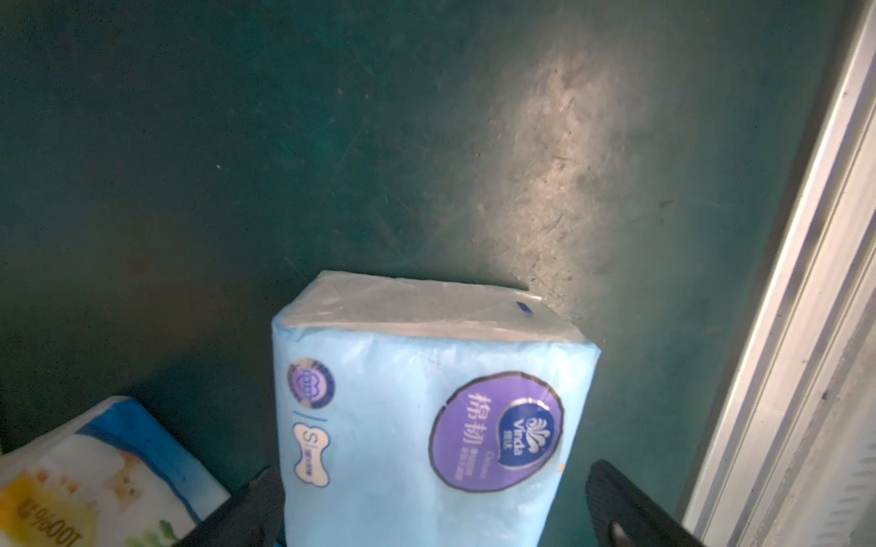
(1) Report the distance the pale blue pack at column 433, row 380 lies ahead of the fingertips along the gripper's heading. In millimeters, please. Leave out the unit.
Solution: 6
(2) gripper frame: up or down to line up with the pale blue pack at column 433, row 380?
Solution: up
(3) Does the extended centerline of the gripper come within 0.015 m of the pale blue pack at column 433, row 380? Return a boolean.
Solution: false
